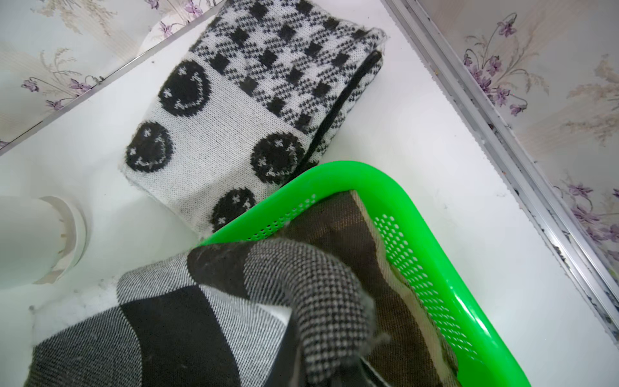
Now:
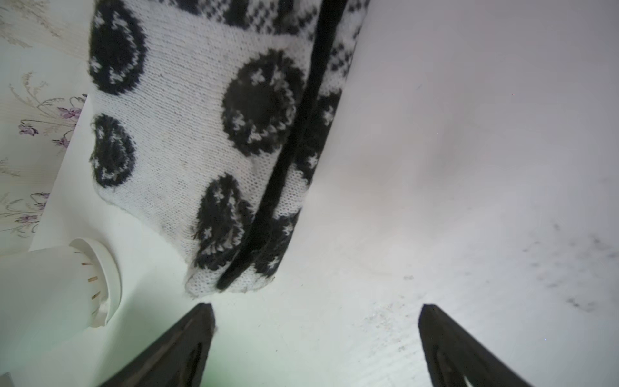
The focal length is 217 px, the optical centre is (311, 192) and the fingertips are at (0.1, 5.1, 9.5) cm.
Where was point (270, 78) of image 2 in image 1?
[287, 147]
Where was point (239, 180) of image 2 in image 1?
[255, 194]
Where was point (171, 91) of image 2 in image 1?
[218, 128]
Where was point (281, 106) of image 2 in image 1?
[290, 163]
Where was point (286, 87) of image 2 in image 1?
[295, 155]
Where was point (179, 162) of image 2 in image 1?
[208, 171]
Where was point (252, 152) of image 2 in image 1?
[267, 181]
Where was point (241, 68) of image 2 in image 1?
[270, 134]
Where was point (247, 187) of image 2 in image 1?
[260, 199]
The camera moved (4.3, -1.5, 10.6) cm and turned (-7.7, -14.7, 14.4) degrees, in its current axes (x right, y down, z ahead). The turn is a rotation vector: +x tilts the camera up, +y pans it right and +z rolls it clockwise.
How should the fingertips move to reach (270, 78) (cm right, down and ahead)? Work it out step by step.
Same point in image 1: (287, 147)
Lens distortion: small
Without the rotation = (287, 147) rotated by (7.7, 14.7, -14.4) degrees = (328, 116)
Disparity in x = 328 - 270 = 58 px
Pixels from centre = 328 - 311 = 17 px
Depth = (focal length * move right - pixels from centre * move ahead) / disparity = (217 * 4.3 - 17 * 10.6) / 58 = (933.1 - 180.2) / 58 = 752.9 / 58 = 13.0 cm
Right of the camera: about -2.4 cm
Down from the camera: about -6.4 cm
Offset = (right, down, depth) - fingertips = (-2.4, -6.4, 13.0) - (0.1, 5.1, 9.5) = (-2.5, -11.5, 3.5) cm
Between the fingers? no
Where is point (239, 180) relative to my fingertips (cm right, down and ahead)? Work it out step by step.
Same point in image 1: (255, 194)
Lens distortion: small
Without the rotation = (255, 194) rotated by (7.7, 14.7, -14.4) degrees = (310, 172)
Disparity in x = 310 - 239 = 71 px
Pixels from centre = 310 - 311 = -1 px
Depth = (focal length * move right - pixels from centre * move ahead) / disparity = (217 * 4.3 - (-1) * 10.6) / 71 = (933.1 - (-10.6)) / 71 = 943.7 / 71 = 13.3 cm
Right of the camera = (x - centre x) * depth / focal length = (239 - 311) * 13.3 / 217 = -4.4 cm
Down from the camera = (y - centre y) * depth / focal length = (180 - 192) * 13.3 / 217 = -0.7 cm
Offset = (right, down, depth) - fingertips = (-4.4, -0.7, 13.3) - (0.1, 5.1, 9.5) = (-4.5, -5.8, 3.8) cm
Between the fingers? no
